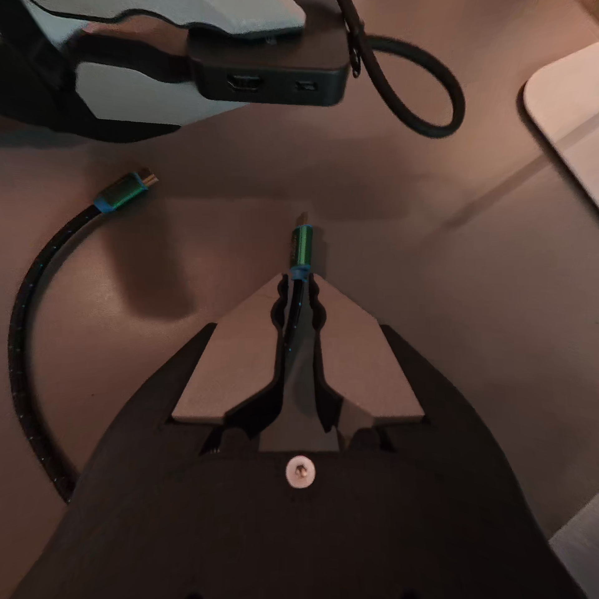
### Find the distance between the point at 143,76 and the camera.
about 0.106 m

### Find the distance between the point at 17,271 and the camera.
about 0.166 m

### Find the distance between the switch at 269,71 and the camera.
about 0.091 m

